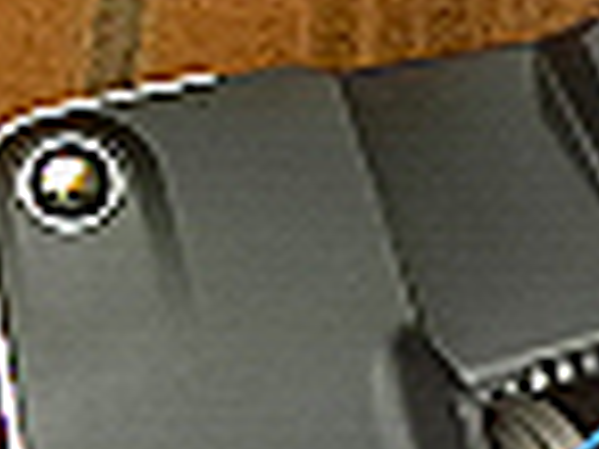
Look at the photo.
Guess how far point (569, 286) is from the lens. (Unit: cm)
49.2
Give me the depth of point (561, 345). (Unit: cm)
47.6
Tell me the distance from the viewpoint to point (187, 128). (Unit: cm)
47.4
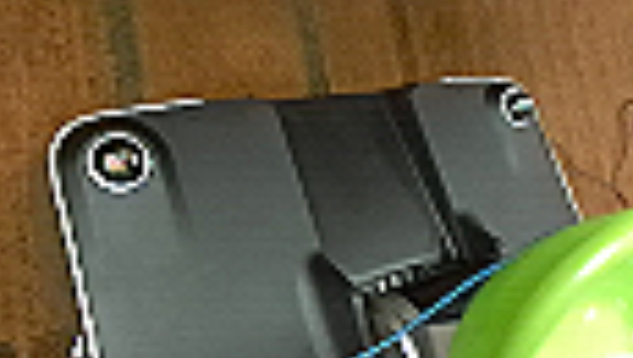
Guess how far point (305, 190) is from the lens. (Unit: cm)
57.4
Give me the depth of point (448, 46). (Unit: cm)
109.2
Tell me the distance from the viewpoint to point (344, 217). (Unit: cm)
57.8
